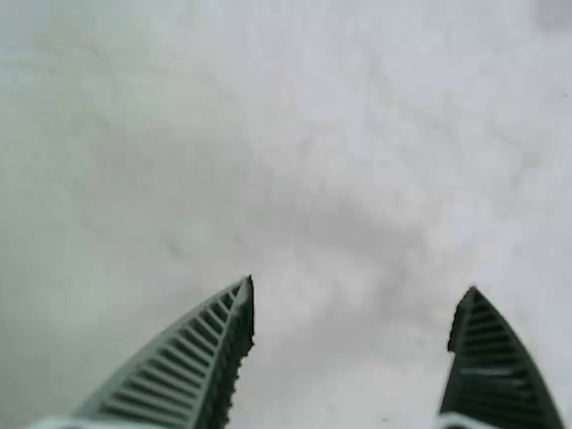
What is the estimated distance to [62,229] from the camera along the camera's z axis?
0.139 meters

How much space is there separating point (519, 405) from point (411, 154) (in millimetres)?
70

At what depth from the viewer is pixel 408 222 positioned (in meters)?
0.129

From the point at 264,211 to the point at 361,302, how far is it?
41 mm

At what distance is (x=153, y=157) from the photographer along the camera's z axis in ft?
0.437

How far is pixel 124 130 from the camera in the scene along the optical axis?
133 millimetres

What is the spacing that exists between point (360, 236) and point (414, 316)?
0.029 metres

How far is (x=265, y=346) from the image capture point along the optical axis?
0.137 metres

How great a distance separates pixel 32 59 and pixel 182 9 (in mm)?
50

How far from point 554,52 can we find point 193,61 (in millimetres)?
102

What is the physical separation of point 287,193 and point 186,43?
5.4cm

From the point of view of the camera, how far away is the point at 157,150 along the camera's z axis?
0.133 metres

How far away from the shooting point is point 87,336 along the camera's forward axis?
14.3cm

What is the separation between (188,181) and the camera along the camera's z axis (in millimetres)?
133

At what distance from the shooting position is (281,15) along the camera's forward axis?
125mm

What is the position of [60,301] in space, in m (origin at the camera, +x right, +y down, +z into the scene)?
(-0.074, 0.029, 0.142)

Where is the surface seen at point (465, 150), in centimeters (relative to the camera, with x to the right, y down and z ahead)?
(5.2, -1.8, 12.5)

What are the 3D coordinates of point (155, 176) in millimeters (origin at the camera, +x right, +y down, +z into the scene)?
(-41, -12, 134)
